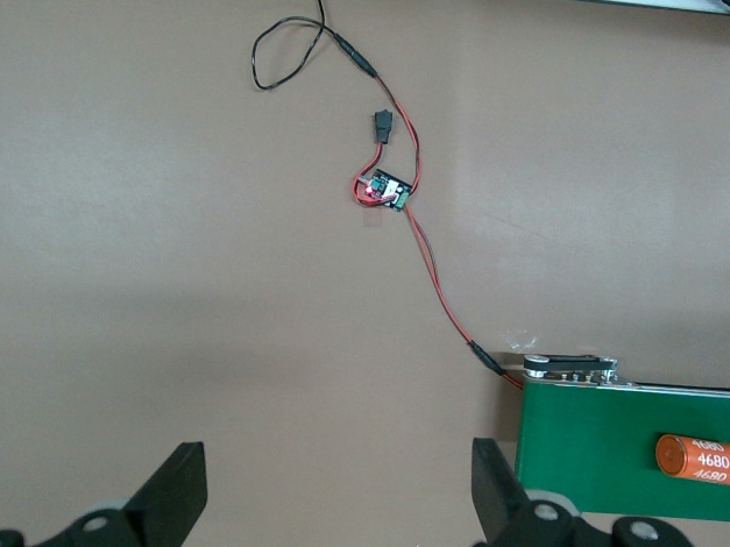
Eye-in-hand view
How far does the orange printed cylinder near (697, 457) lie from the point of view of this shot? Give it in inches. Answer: Around 18.8 in.
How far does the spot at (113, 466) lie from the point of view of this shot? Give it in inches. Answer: Around 22.7 in.
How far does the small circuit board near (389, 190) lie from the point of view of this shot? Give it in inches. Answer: Around 21.6 in.
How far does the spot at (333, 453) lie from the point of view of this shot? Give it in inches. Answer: Around 22.8 in.
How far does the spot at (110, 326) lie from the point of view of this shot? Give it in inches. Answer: Around 22.3 in.
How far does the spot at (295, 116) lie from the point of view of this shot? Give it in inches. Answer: Around 21.8 in.
